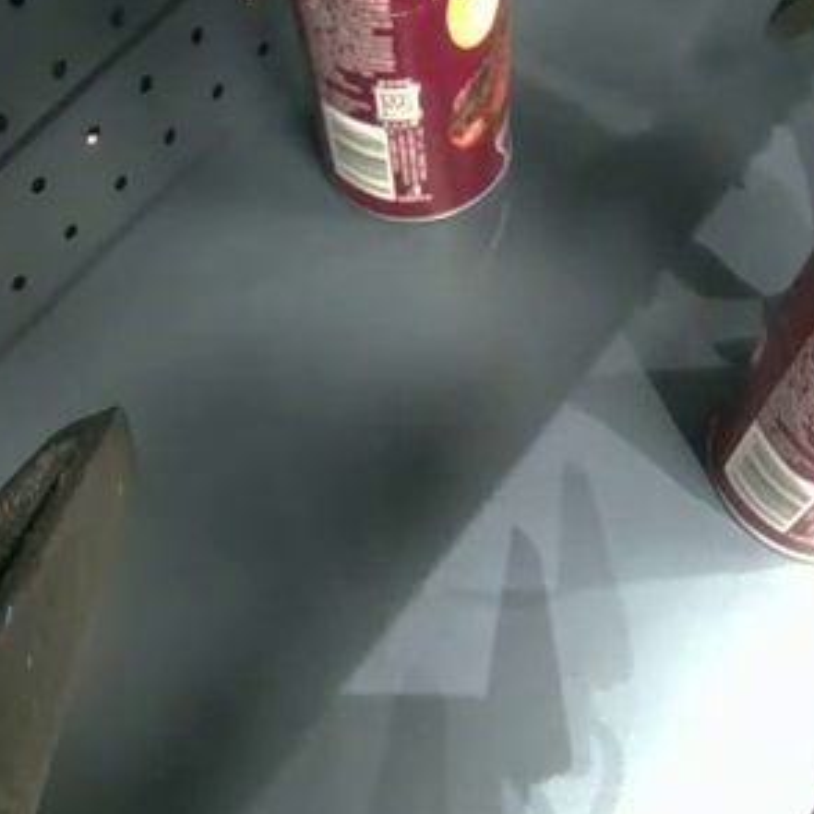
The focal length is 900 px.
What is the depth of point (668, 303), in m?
0.29
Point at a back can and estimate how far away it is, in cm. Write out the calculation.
Location: (411, 87)
Opposite edges: (319, 103), (508, 103)
Size in pixels = 508 - 319 = 189 px
True size ~ 5.9 cm
Distance = focal length * true size / size in pixels = 900 * 5.9 / 189 = 28.1 cm
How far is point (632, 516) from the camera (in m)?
0.27
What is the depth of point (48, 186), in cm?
28.2
